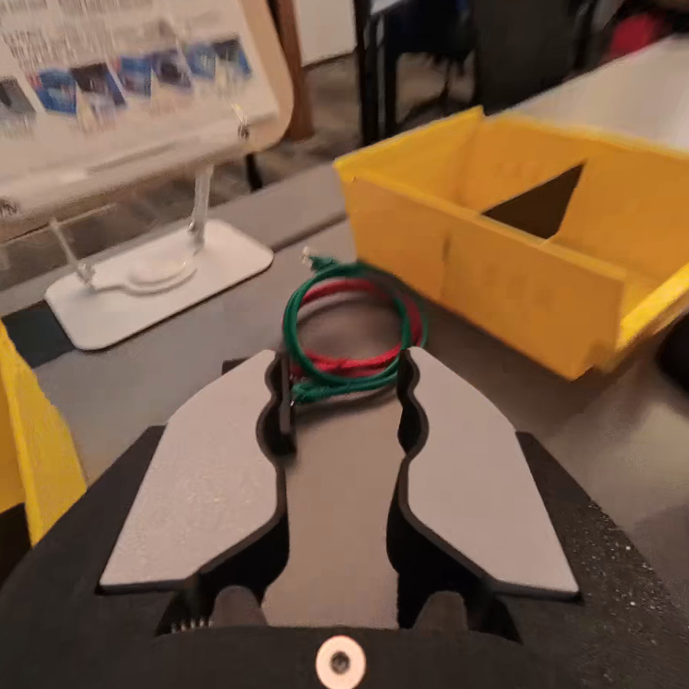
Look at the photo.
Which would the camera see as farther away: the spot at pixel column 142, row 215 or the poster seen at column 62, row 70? The spot at pixel column 142, row 215.
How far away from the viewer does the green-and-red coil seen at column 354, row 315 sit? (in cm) Approx. 39.5 cm.
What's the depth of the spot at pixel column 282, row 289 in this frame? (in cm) Approx. 43.7 cm.
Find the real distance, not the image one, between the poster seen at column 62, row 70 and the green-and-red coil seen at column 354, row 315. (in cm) Approx. 28.2 cm.
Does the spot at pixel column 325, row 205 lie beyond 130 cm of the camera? No.
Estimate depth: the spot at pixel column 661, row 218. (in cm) Approx. 38.4 cm.
